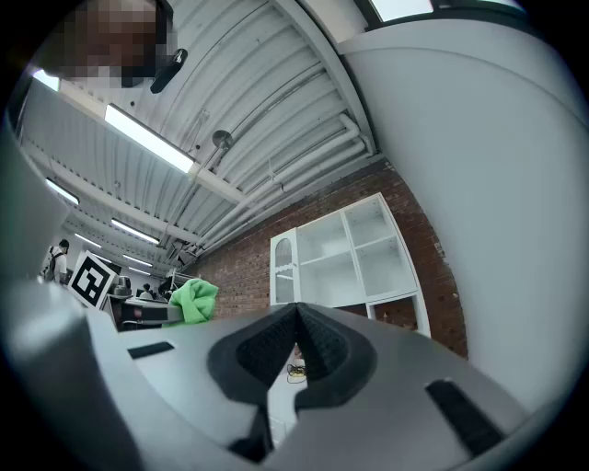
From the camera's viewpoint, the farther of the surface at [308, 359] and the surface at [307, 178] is the surface at [307, 178].
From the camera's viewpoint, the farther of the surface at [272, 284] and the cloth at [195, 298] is the surface at [272, 284].
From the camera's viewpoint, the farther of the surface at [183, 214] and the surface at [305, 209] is the surface at [183, 214].
